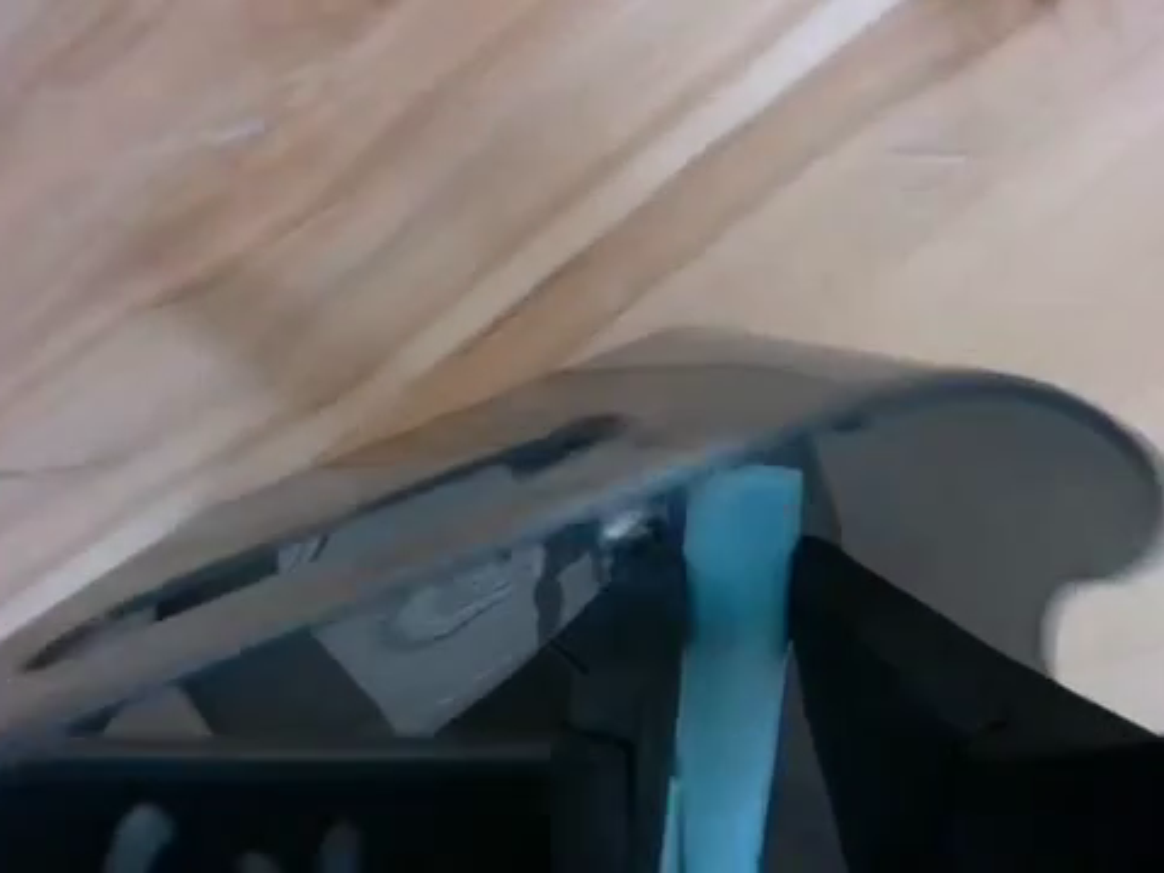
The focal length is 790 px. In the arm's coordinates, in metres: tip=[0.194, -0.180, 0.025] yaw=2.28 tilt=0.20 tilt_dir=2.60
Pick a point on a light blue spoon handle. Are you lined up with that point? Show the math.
Light blue spoon handle: at (738, 605)
Going straight down, the gripper lands at: (744, 580)
Offset right in the picture ≈ -0.005 m
Offset up in the picture ≈ 0.005 m (measured parallel to the ground, though from here the point appears below the landing spot)
Picture right, in the arm's axes = (cos(yaw), sin(yaw)) = (cos(2.28), sin(2.28)) = (-0.651, 0.759)
Picture up, in the arm's axes = (-sin(yaw), cos(yaw)) = (-0.759, -0.651)
Move = offset right × picture right + offset up × picture up = -0.005 × (-0.651, 0.759) + 0.005 × (-0.759, -0.651) = (-0.001, -0.007) m
Target = tip + move = (0.194, -0.180) + (-0.001, -0.007) = (0.193, -0.187) m
Length of the move = √((-0.001)² + (-0.007)²) = 0.007 m
Lined up (within 0.02 m)? 0.007 < 0.02, so yes
